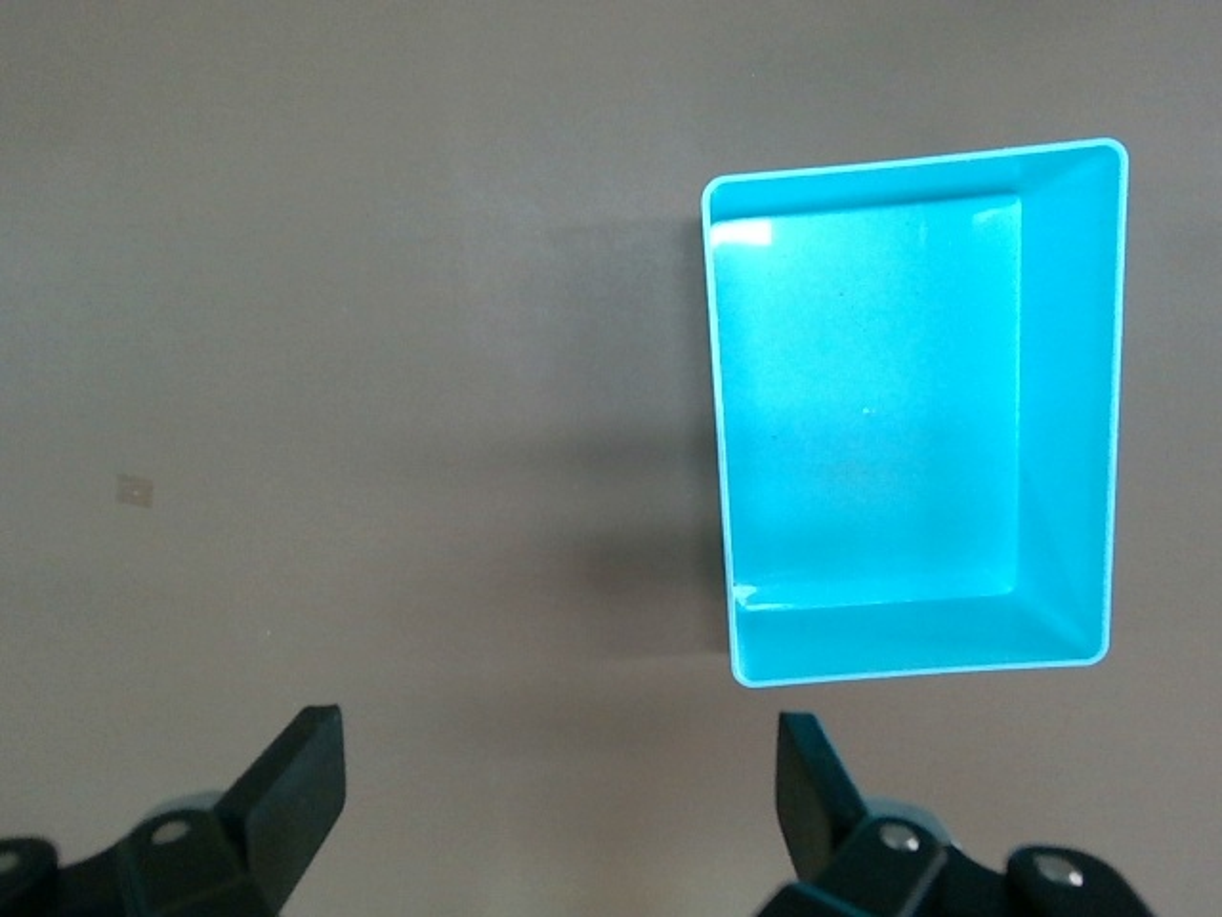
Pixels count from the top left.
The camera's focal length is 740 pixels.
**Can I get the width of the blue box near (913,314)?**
25.2 centimetres.

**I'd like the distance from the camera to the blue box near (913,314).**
53.0 centimetres.

